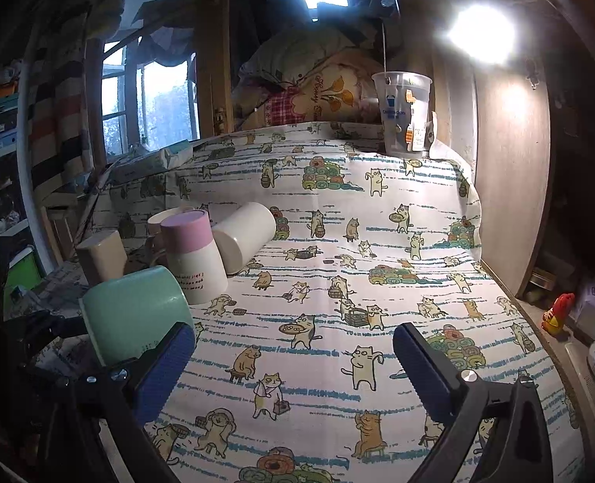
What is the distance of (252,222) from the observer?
14.15 inches

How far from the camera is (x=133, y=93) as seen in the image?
3.332 ft

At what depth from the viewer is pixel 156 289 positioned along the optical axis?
17.1 cm

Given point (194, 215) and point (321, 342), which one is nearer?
point (321, 342)

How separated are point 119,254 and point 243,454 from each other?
0.294 meters

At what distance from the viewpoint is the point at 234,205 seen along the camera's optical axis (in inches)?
18.16

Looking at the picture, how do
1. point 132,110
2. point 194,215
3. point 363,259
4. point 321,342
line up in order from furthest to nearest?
point 132,110
point 363,259
point 194,215
point 321,342

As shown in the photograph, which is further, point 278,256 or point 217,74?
point 217,74

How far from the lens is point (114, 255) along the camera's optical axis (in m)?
0.260

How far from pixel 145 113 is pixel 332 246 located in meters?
2.167

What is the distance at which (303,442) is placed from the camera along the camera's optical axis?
0.417 ft

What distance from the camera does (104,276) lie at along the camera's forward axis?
0.790 feet

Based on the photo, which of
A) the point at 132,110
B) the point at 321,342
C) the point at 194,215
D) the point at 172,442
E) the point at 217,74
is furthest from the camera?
the point at 132,110

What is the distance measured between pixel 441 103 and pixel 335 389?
0.587m

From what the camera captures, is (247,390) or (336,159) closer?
(247,390)

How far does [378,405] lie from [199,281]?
23.8cm

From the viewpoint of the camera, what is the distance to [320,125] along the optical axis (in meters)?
0.527

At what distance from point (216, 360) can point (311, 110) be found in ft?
1.876

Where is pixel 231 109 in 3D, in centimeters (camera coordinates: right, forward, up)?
(-17.5, 55.8, 35.9)

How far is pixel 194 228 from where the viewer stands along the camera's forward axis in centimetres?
26.0

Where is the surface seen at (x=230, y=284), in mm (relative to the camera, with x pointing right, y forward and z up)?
(-93, 322, -59)

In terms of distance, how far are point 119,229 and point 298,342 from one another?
0.567 m

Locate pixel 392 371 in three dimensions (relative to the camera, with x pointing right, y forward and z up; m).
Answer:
(0.086, 0.181, -0.115)
